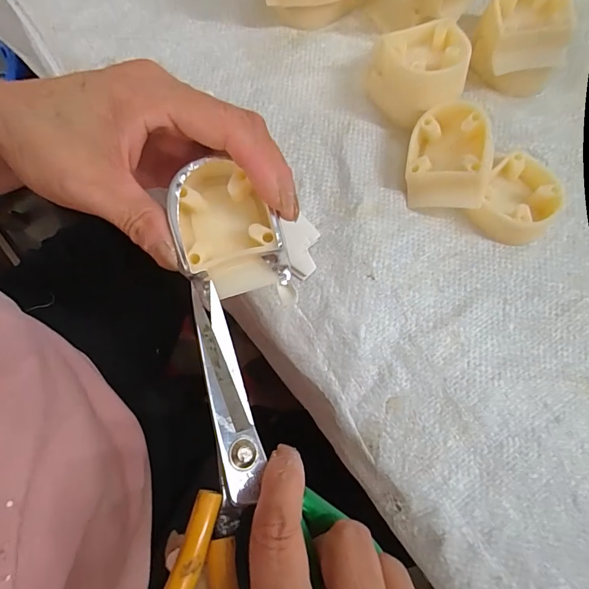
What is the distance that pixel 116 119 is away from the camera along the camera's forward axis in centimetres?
15.6

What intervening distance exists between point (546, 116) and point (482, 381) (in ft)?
0.62

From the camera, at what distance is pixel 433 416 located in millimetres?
226

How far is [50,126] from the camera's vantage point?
157 mm

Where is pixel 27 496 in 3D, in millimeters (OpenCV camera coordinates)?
(-134, 101, 194)

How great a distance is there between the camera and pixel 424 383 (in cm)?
23.0

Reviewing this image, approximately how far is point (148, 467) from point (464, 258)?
0.852 ft

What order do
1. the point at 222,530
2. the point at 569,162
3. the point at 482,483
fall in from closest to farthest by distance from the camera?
1. the point at 222,530
2. the point at 482,483
3. the point at 569,162

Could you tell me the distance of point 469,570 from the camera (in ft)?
0.69

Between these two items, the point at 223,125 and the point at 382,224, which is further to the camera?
the point at 382,224

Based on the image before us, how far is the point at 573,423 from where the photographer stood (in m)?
0.22

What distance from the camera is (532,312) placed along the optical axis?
239 millimetres

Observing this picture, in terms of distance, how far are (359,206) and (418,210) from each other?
1.54 inches

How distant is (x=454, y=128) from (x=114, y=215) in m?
0.21

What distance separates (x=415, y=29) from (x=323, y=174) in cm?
10.5

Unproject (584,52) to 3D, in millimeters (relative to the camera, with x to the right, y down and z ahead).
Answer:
(210, -175, 282)

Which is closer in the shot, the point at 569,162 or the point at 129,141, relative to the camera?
the point at 129,141

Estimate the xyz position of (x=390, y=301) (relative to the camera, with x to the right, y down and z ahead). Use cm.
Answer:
(5.9, 0.4, 23.9)

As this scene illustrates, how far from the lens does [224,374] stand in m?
0.17

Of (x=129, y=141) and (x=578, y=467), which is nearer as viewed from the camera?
(x=129, y=141)

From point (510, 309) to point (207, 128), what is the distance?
20.3cm

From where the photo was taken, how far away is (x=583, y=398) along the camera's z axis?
22.7cm

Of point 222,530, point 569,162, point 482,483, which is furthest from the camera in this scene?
point 569,162
